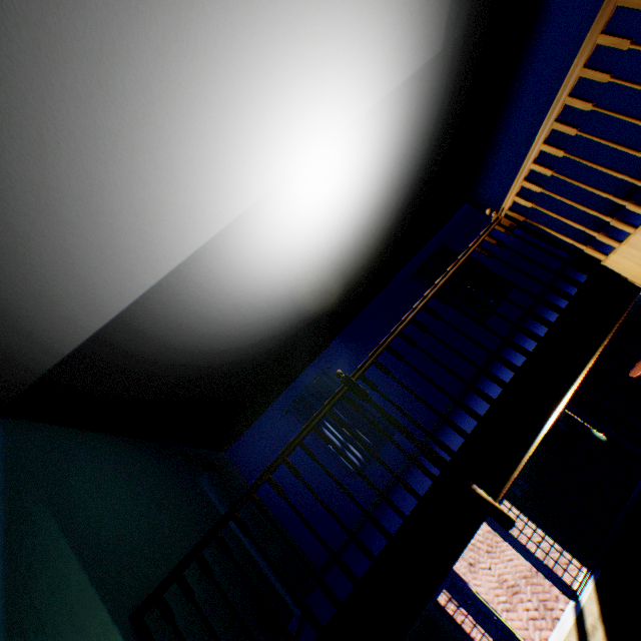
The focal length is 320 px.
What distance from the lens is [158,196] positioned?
9.17 ft

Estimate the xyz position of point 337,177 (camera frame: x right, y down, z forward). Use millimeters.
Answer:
(230, -1985, 4457)

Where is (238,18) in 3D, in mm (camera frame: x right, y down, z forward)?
(-619, -2289, 2430)

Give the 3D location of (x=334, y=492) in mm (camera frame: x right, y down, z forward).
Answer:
(292, 3706, 6914)

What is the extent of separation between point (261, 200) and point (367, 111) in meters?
1.86

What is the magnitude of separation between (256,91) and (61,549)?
401 cm

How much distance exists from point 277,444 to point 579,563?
20.6ft

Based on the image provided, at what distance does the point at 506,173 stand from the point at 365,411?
7.07 meters

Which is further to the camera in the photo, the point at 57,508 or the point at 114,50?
the point at 57,508

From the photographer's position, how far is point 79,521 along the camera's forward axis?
2703 millimetres

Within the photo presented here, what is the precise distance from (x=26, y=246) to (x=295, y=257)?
3143 mm

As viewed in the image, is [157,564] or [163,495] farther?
[163,495]

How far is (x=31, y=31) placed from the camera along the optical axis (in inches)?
68.7

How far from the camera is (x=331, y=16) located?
296cm

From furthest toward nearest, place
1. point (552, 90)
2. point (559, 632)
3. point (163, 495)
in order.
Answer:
point (552, 90), point (559, 632), point (163, 495)

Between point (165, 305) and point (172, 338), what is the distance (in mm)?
551

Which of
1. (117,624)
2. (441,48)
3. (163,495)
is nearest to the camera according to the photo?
(117,624)

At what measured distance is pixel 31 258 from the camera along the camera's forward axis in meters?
2.38

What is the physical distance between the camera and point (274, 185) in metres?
3.71

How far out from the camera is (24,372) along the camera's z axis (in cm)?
285

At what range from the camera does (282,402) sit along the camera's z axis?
791 cm

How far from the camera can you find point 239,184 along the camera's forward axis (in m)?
3.34

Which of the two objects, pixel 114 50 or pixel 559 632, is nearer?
pixel 114 50
